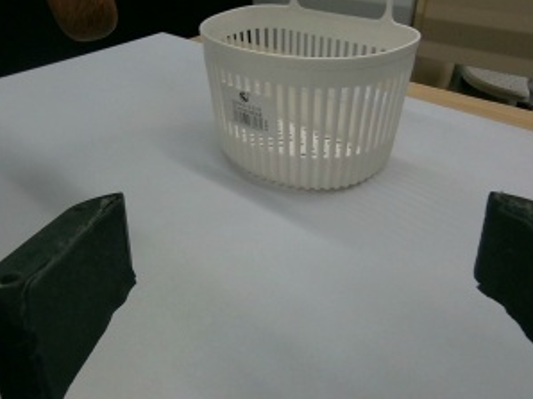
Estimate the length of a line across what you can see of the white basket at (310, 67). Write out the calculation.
True size: about 13.8 cm
Opposite edges: (210, 79), (408, 79)
Size in pixels = 408 - 210 = 198 px
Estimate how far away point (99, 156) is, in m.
0.336
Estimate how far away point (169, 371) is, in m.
0.179
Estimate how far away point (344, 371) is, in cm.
17.8
